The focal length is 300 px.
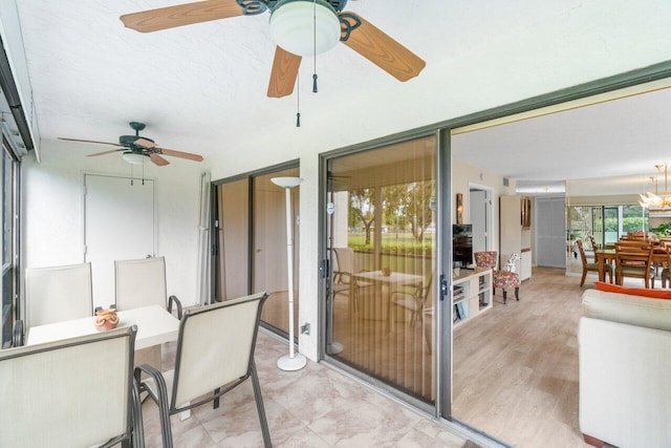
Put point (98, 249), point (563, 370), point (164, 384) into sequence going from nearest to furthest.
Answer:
point (164, 384) → point (563, 370) → point (98, 249)

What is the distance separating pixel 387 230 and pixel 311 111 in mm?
1381

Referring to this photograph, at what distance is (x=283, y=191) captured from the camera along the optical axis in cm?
363

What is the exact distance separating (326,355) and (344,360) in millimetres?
222

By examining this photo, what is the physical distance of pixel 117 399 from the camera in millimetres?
1350

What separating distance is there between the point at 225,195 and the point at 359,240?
288 cm

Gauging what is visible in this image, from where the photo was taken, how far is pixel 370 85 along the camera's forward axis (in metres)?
2.37

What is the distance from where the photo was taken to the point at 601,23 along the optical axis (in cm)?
146

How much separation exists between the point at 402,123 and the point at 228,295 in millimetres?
3741

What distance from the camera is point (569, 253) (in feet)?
25.1

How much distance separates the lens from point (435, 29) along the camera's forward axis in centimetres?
170

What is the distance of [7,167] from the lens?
3102 millimetres

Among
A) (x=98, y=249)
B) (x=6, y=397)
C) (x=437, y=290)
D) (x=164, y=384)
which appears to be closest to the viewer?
(x=6, y=397)

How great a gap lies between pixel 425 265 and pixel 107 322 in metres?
2.27

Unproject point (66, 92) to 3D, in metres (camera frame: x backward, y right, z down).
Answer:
(-2.49, -2.23, -1.09)

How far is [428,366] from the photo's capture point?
7.23 feet

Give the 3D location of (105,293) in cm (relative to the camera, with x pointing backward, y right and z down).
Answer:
(-421, -323, 97)

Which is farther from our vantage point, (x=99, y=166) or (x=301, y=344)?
(x=99, y=166)

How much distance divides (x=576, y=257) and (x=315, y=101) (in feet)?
27.1

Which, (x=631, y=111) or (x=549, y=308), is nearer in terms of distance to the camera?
(x=631, y=111)

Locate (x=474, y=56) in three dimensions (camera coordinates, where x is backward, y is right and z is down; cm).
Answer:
(-188, 87, -105)

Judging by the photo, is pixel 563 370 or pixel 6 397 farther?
pixel 563 370

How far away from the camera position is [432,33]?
1728 mm
